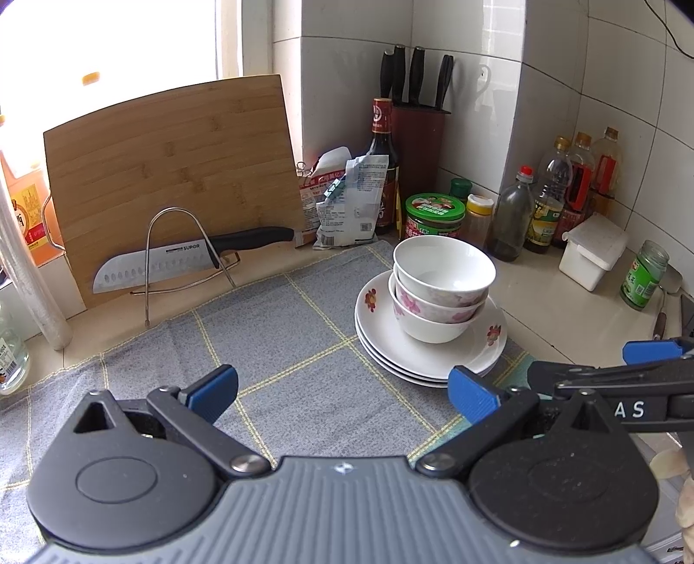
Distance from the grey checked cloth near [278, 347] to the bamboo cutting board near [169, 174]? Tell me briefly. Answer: Just about 0.266 meters.
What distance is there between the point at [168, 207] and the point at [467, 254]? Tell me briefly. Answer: I'd say 0.379 meters.
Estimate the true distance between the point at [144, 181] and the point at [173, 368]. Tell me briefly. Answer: Looks like 0.240 meters.
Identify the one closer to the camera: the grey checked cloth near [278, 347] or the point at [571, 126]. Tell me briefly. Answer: The grey checked cloth near [278, 347].
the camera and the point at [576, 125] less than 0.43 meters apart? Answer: No
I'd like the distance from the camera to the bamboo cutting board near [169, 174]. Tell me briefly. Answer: The depth is 0.356 meters.
